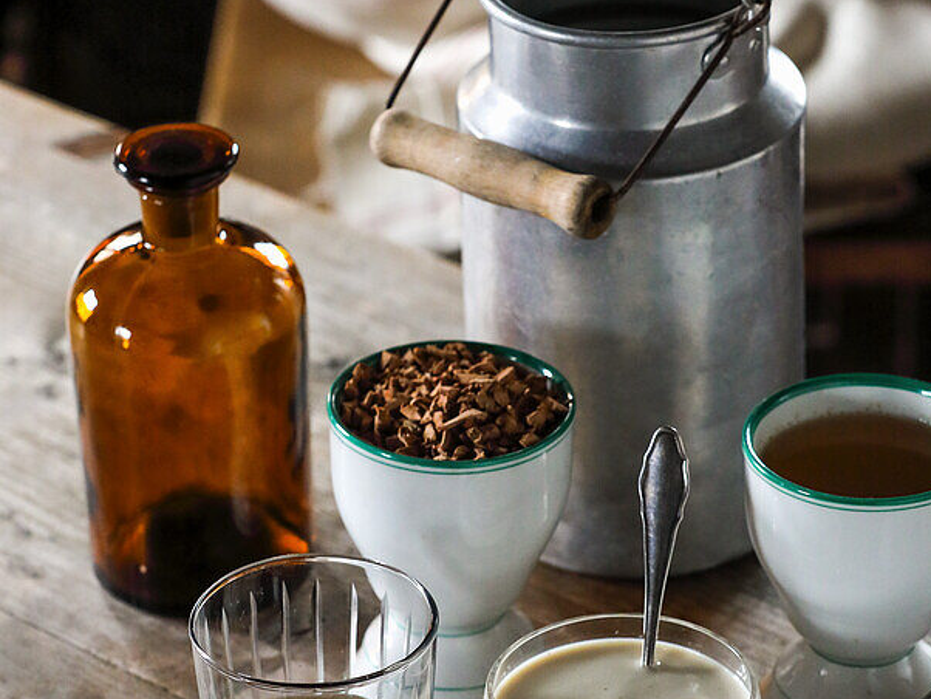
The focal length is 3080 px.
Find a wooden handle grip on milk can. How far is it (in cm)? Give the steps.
Position in the image: (494, 172)
Edge pixels: (371, 129), (613, 217)
Size in the image = sqrt((613 - 371)^2 + (217 - 129)^2) = 258 px
Physical size ≈ 8.9 cm
Depth = focal length * physical size / size in the image = 3080 * 8.9 / 258 = 106.2 cm
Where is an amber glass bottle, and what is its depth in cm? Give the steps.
Position in the image: (187, 382)
Edge pixels: (181, 124), (190, 603)
Size in the image = sqrt((190 - 181)^2 + (603 - 124)^2) = 479 px
Physical size ≈ 17.3 cm
Depth = focal length * physical size / size in the image = 3080 * 17.3 / 479 = 111.2 cm
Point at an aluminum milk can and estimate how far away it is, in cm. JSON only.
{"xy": [671, 221], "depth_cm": 107.3}
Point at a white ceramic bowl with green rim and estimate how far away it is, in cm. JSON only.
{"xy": [456, 532], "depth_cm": 103.3}
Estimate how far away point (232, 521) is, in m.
1.131
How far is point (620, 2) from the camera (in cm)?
115.2
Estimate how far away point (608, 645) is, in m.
1.015
